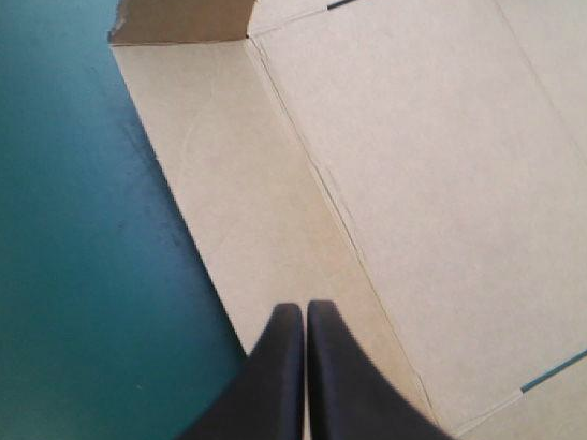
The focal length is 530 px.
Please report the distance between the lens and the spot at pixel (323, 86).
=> 35.4cm
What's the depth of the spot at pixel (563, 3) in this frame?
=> 38.8cm
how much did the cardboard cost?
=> Can't tell the cardboard's price from a photo.
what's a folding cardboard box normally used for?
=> It's normally used for packing, storing or shipping things.
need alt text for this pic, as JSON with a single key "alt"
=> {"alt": "Brown cardboard with fold lines lying on a dark teal surface, with dark gripper fingers at the bottom edge"}
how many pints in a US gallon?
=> 8 US pints
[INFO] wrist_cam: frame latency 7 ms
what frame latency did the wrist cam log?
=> The wrist cam logged a frame latency of 7 ms.
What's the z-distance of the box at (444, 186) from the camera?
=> 35.3cm
